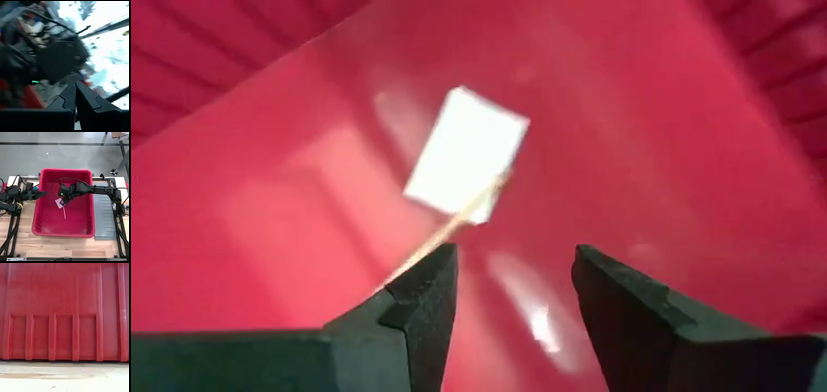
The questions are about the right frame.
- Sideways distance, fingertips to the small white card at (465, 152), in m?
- Left by 0.026 meters
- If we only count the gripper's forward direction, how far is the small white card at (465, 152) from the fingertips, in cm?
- 15.7 centimeters
